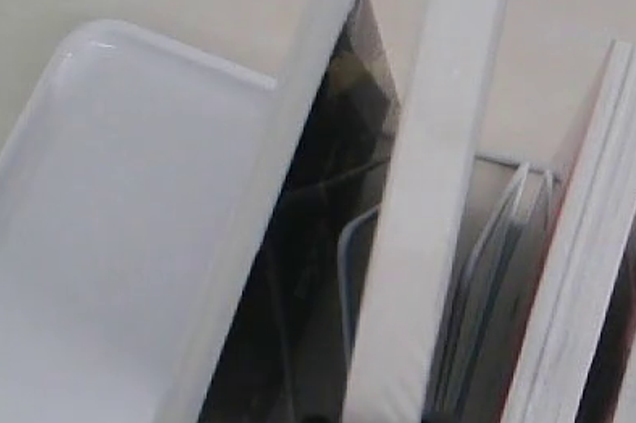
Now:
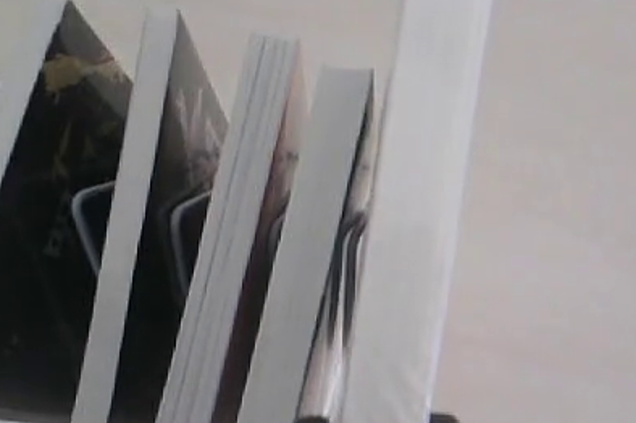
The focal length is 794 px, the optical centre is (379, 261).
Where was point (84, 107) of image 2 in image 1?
[354, 115]
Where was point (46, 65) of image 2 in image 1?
[331, 64]
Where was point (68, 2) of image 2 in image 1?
out of view
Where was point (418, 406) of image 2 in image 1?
moved
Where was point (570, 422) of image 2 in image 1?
out of view
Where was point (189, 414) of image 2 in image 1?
out of view
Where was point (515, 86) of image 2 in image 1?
out of view
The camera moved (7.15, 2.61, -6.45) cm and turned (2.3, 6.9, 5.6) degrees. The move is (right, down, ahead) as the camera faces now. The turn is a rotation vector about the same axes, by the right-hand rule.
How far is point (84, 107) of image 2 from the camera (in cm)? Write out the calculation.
Match in image 1: (354, 115)
Lens distortion: small
With the camera's turn undone = (354, 115) rotated by (-2.3, -6.9, -5.6) degrees = (245, 154)
Disparity in x = 245 - 84 = 161 px
Pixels from centre = 245 - 379 = -134 px
Depth = (focal length × move right - pixels from centre × move ahead) / disparity = (794 × 7.15 - (-134) × (-6.45)) / 161 = (5677.1 - 864.3) / 161 = 4812.8 / 161 = 29.9 cm
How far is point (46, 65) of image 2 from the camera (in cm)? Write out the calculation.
Match in image 1: (331, 64)
Lens distortion: small
With the camera's turn undone = (331, 64) rotated by (-2.3, -6.9, -5.6) degrees = (217, 105)
Disparity in x = 217 - 46 = 171 px
Pixels from centre = 217 - 379 = -162 px
Depth = (focal length × move right - pixels from centre × move ahead) / disparity = (794 × 7.15 - (-162) × (-6.45)) / 171 = (5677.1 - 1044.9) / 171 = 4632.2 / 171 = 27.1 cm
